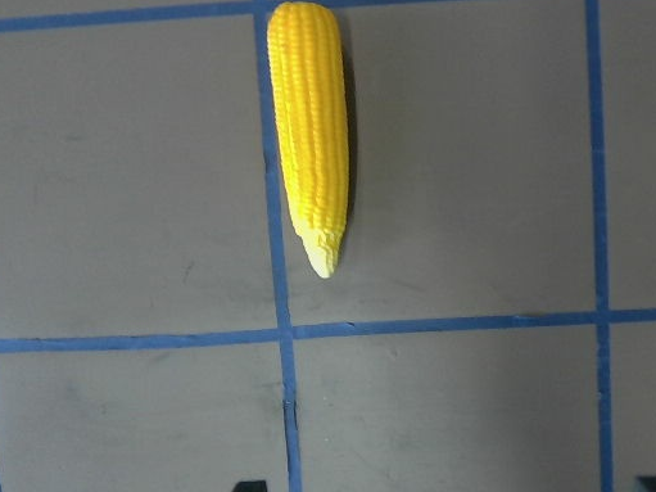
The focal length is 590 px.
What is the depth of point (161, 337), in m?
0.459
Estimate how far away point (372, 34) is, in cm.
43.7
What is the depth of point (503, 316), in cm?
45.2
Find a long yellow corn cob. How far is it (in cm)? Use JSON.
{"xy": [302, 31], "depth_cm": 39.7}
